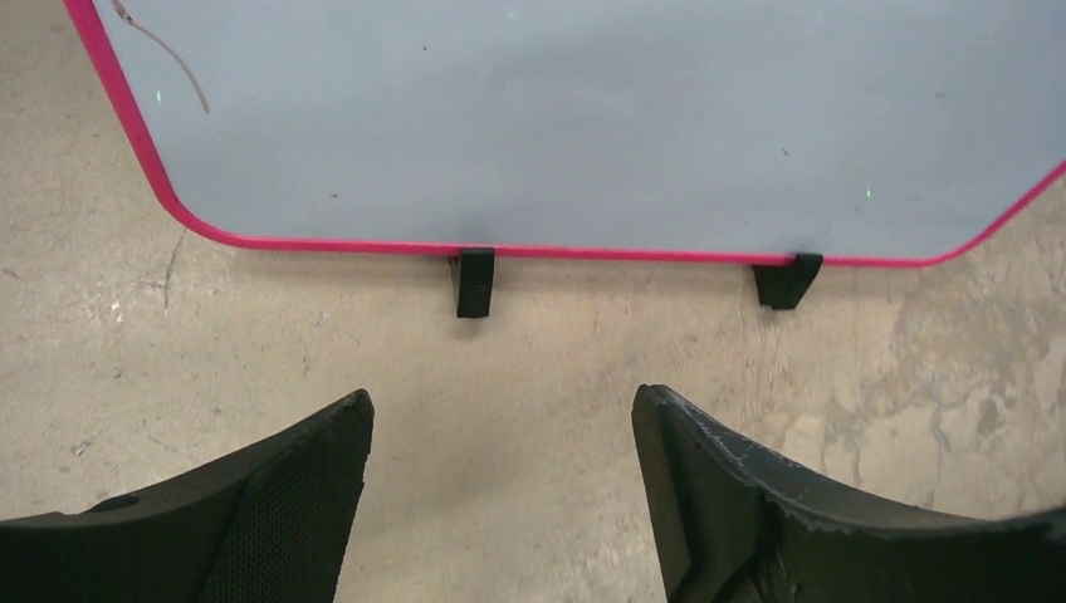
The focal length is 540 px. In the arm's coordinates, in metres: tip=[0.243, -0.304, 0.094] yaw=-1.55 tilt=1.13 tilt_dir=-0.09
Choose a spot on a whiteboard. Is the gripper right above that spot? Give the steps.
Whiteboard: at (712, 128)
Going straight down, the gripper lands at: (476, 416)
Error right in the picture ≈ 0.069 m
Error up in the picture ≈ 0.094 m
Picture right, in the arm's axes = (cos(yaw), sin(yaw)) = (cos(-1.55), sin(-1.55)) = (0.021, -1.000)
Picture up, in the arm's axes = (-sin(yaw), cos(yaw)) = (1.000, 0.021)
Move = error right * picture right + error up * picture up = 0.069 * (0.021, -1.000) + 0.094 * (1.000, 0.021) = (0.095, -0.067) m
Goal = tip + move = (0.243, -0.304) + (0.095, -0.067) = (0.338, -0.371) m
Length of the move = sqrt(0.095^2 + (-0.067)^2) = 0.116 m
Lined up (within 0.02 m)? 0.116 >= 0.02, so no
